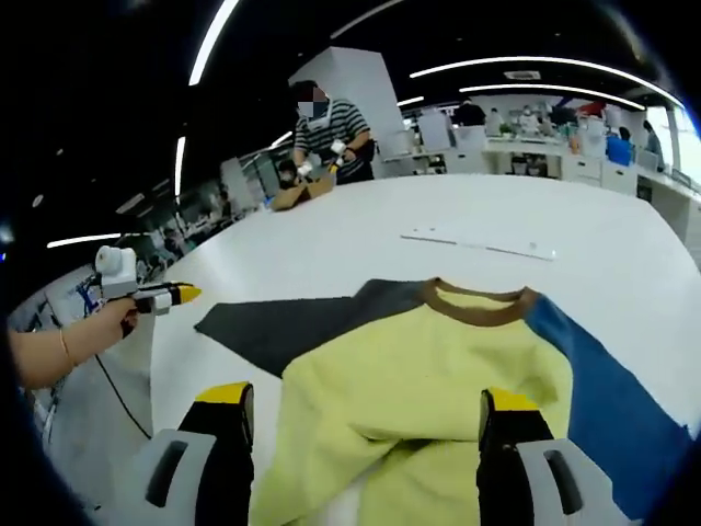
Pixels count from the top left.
> Which is farther away in this picture, the brown ribbed collar located at 477,301 or the garment located at 427,373?
brown ribbed collar
> need distance the brown ribbed collar located at 477,301 to the garment located at 427,373
Give it in centimeters. Just the number.
10.6
> Could you tell me how far apart the spot at pixel 506,117 and the spot at pixel 477,254 really are? Give it in centimeters. Just the number.
602.4
> how far between the spot at pixel 366,174 and the spot at pixel 405,215
Give it in centimeters. Just the number.
106.3
> What's the distance to the spot at pixel 366,174 from the camera position? Give it in centimeters. Just the number.
146.1
